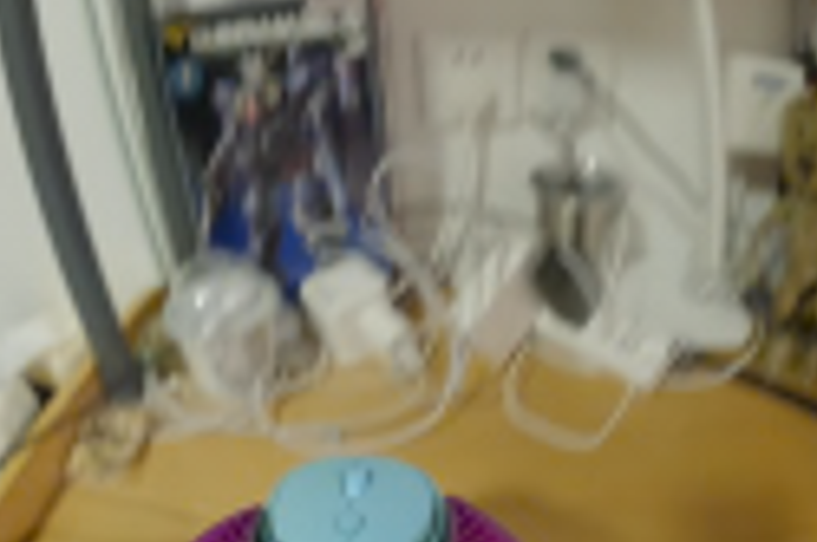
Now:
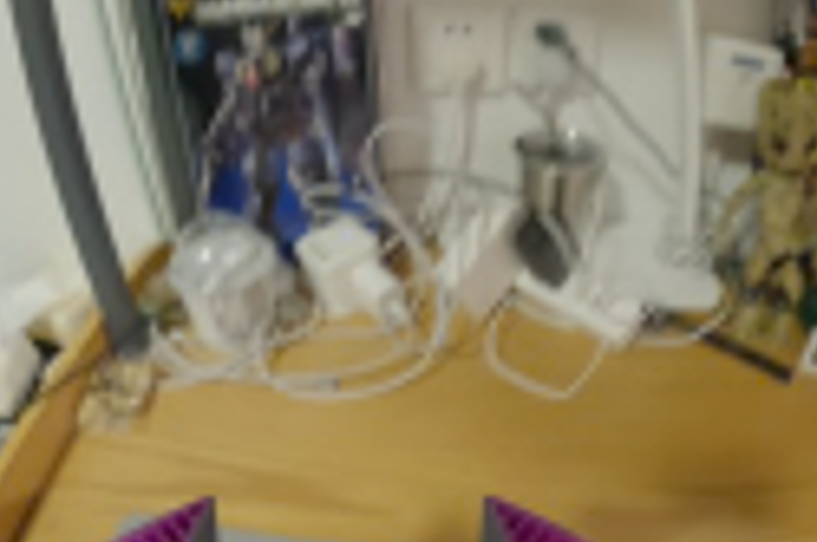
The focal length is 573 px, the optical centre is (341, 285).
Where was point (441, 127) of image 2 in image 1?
[452, 161]
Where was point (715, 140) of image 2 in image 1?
[740, 166]
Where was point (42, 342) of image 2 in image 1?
[39, 387]
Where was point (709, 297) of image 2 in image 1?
[739, 332]
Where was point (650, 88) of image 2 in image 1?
[670, 113]
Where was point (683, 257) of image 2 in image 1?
[710, 292]
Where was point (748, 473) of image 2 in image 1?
[783, 517]
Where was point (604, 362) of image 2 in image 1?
[631, 407]
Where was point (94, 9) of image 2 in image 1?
[91, 40]
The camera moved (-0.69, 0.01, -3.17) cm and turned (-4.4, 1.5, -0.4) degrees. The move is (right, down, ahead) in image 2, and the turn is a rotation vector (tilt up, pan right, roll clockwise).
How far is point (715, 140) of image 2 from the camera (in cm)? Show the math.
Same point in image 1: (740, 166)
Lens distortion: too large to triangulate
Estimated depth ≈ 50.4 cm
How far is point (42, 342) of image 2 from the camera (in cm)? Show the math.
Same point in image 1: (39, 387)
Lens distortion: too large to triangulate
Estimated depth ≈ 66.5 cm
